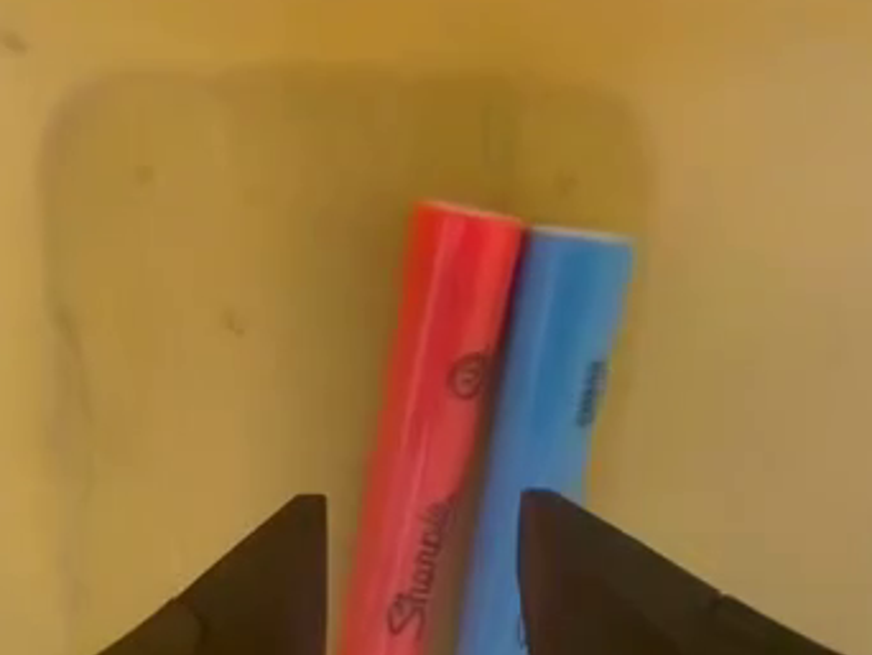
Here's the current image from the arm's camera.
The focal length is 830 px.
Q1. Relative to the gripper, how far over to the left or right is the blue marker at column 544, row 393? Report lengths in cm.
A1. 2.2 centimetres right.

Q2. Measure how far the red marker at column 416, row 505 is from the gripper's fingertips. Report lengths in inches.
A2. Roughly 1.4 inches.

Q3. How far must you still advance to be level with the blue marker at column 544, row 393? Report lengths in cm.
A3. Roughly 3.7 centimetres.

